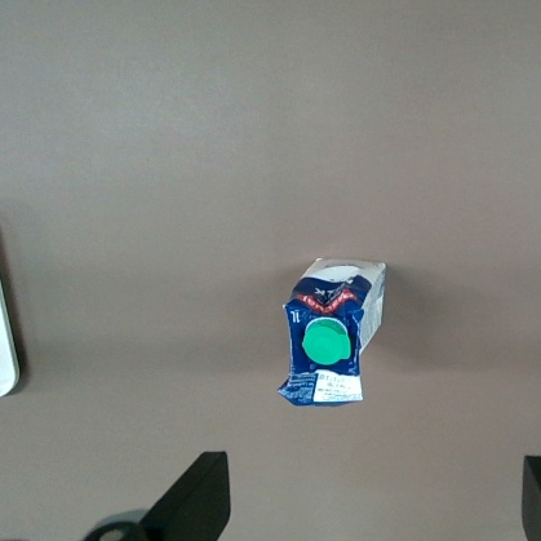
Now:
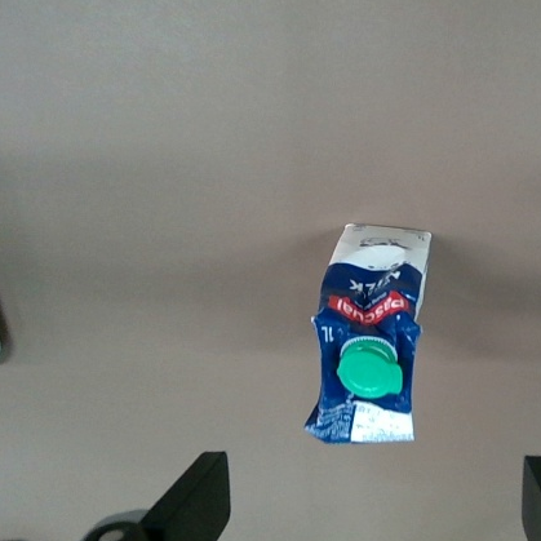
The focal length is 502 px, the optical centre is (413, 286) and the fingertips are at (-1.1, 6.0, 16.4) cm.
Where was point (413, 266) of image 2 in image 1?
[364, 277]
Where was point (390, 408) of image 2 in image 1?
[343, 373]
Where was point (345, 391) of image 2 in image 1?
[308, 361]
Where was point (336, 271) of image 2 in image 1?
[304, 282]
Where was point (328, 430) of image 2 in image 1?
[296, 393]
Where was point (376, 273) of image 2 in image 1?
[335, 283]
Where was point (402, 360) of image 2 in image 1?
[350, 335]
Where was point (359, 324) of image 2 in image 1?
[320, 313]
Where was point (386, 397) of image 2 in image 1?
[339, 363]
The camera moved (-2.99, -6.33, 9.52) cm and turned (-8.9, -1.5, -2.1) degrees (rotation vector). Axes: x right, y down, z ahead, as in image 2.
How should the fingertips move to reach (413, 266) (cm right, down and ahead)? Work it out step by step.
Same point in image 1: (364, 277)
Lens distortion: small
With the camera's turn undone = (364, 277) rotated by (8.9, 1.5, 2.1) degrees = (378, 197)
Disparity in y = 197 - 266 = -69 px
Pixels from centre = 197 - 286 = -89 px
Depth = (focal length * move down - pixels from centre * move ahead) / disparity = (502 * (-6.33) - (-89) * 9.52) / (-69) = (-3177.66 - (-847.28)) / (-69) = -2330.38 / (-69) = 33.8 cm
Right of the camera = (x - centre x) * depth / focal length = (413 - 413) * 33.8 / 502 = 0.0 cm
Down from the camera = (y - centre y) * depth / focal length = (266 - 286) * 33.8 / 502 = -1.3 cm
From the fingertips = (right, down, depth) - fingertips = (0.0, -1.3, 33.8) - (-1.1, 6.0, 16.4) = (1.1, -7.3, 17.4) cm
Would the fingertips close on that exact spot? no
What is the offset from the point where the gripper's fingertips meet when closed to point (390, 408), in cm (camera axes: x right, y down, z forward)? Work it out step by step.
Same point in image 1: (343, 373)
Lens distortion: small
With the camera's turn undone = (343, 373) rotated by (8.9, 1.5, 2.1) degrees = (356, 292)
Disparity in y = 292 - 408 = -116 px
Pixels from centre = 292 - 286 = 6 px
Depth = (focal length * move down - pixels from centre * move ahead) / disparity = (502 * (-6.33) - 6 * 9.52) / (-116) = (-3177.66 - 57.12) / (-116) = -3234.78 / (-116) = 27.9 cm
Right of the camera = (x - centre x) * depth / focal length = (390 - 413) * 27.9 / 502 = -1.3 cm
Down from the camera = (y - centre y) * depth / focal length = (408 - 286) * 27.9 / 502 = 6.8 cm
From the fingertips = (right, down, depth) - fingertips = (-1.3, 6.8, 27.9) - (-1.1, 6.0, 16.4) = (-0.2, 0.8, 11.5) cm
Would the fingertips close on that exact spot? no
